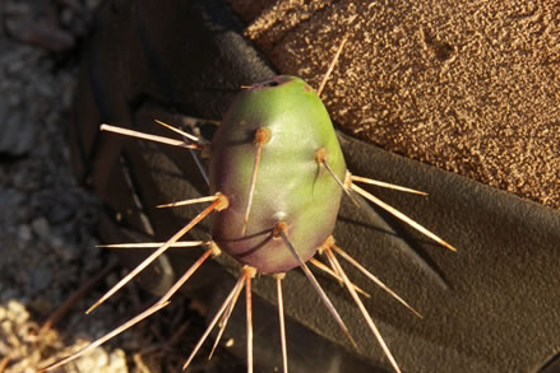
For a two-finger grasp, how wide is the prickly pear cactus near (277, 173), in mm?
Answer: It measures about 20 mm.
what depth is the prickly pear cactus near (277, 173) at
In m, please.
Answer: Looks like 0.165 m.
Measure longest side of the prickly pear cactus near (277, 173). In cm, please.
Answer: around 2.9 cm
